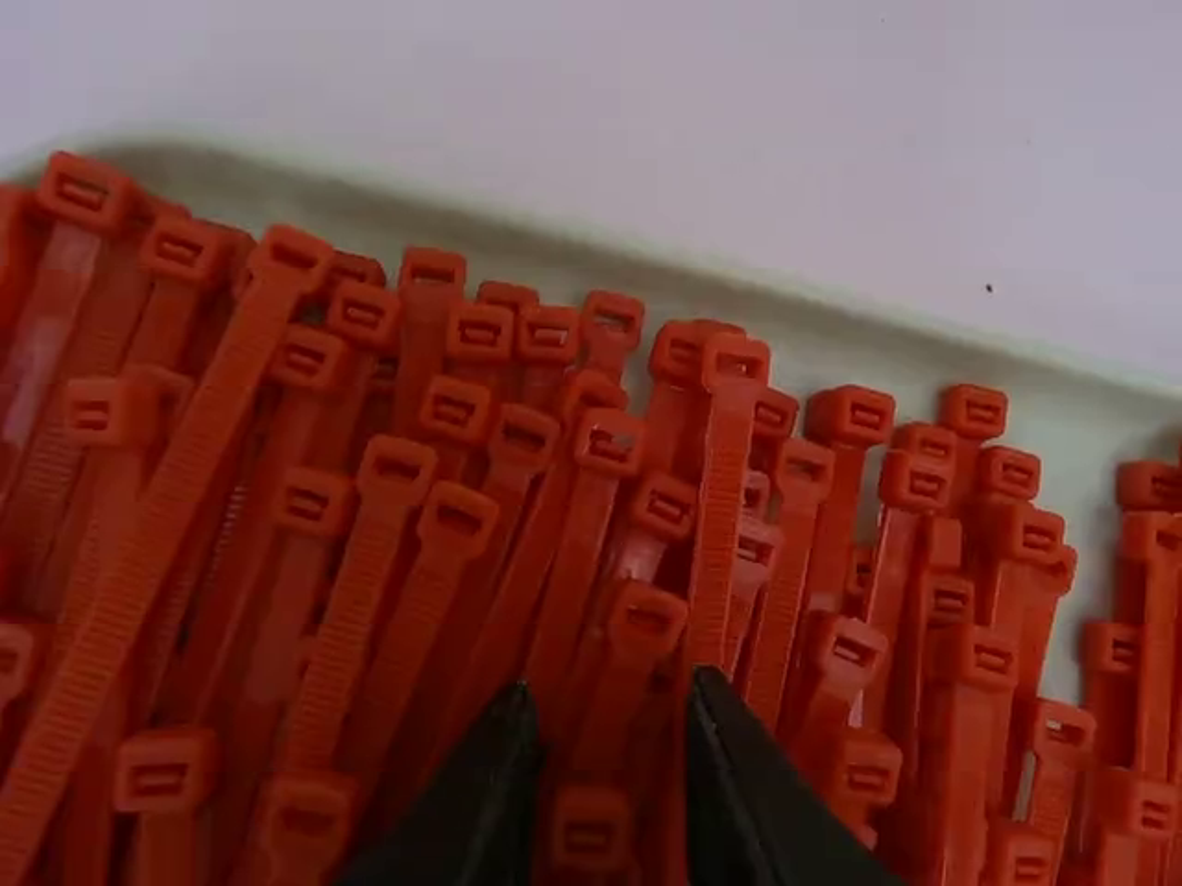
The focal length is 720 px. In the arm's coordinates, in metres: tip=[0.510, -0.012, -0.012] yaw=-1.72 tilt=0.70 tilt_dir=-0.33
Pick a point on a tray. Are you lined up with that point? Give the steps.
Tray: pixel (1085, 419)
Going straight down, the gripper lands at: (610, 711)
Error right in the image ≈ 0.084 m
Error up in the image ≈ 0.045 m
Image right, in the arm's axes = (cos(yaw), sin(yaw)) = (cos(-1.72), sin(-1.72)) = (-0.149, -0.989)
Image up, in the arm's axes = (-sin(yaw), cos(yaw)) = (0.989, -0.149)
Move = error right × image right + error up × image up = 0.084 × (-0.149, -0.989) + 0.045 × (0.989, -0.149) = (0.032, -0.090) m
Goal = tip + move = (0.510, -0.012) + (0.032, -0.090) = (0.542, -0.102) m
Length of the move = √(0.032² + (-0.090)²) = 0.096 m
Lined up (within 0.02 m)? 0.096 ≥ 0.02, so no
